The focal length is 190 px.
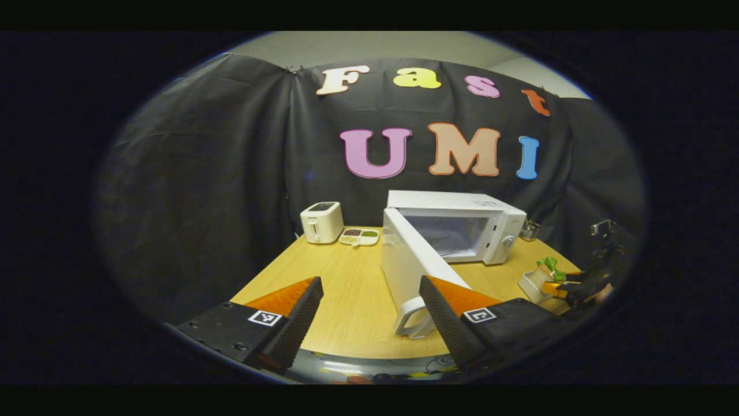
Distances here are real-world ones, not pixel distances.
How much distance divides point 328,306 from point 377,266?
236 millimetres

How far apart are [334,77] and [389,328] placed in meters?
1.06

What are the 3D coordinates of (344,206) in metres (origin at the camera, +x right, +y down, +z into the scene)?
(-0.119, -0.032, 0.880)

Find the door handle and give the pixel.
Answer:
[410, 316]

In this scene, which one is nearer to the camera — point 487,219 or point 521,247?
point 487,219

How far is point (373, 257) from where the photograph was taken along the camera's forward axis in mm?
644

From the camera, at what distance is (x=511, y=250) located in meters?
0.60

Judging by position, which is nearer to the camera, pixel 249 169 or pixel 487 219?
pixel 487 219

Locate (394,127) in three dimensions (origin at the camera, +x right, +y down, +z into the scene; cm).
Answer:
(10.7, -41.3, 70.7)

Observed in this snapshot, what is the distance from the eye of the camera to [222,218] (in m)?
0.53

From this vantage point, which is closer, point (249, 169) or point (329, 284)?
point (329, 284)

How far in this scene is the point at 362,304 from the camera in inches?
16.02

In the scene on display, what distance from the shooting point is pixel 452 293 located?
107 millimetres

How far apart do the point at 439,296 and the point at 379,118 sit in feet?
2.59

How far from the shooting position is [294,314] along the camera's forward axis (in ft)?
0.27

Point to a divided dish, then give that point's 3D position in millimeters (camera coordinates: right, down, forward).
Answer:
(359, 236), at (-41, 118, 787)

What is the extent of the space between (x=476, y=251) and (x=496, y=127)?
0.67 meters

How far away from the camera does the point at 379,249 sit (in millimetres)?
701

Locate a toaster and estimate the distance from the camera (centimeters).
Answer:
(321, 221), 67.5 centimeters

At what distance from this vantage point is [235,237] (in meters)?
0.60
